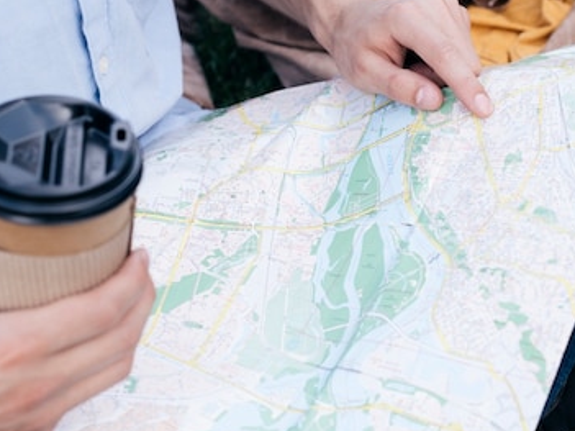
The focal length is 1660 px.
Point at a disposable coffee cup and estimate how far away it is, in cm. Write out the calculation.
Position in the image: (45, 199)
Opposite edges: (12, 308), (76, 99)
Apparent size = sqrt((76 - 12)^2 + (308 - 99)^2) = 219 px
Actual size ≈ 10.9 cm
Depth = focal length * actual size / apparent size = 1660 * 10.9 / 219 = 82.6 cm
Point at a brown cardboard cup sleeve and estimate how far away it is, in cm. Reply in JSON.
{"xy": [36, 272], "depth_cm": 85.0}
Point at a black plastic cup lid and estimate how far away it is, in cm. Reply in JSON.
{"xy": [48, 161], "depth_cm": 81.9}
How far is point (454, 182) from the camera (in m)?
1.121
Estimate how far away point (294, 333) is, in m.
1.090
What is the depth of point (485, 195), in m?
1.103
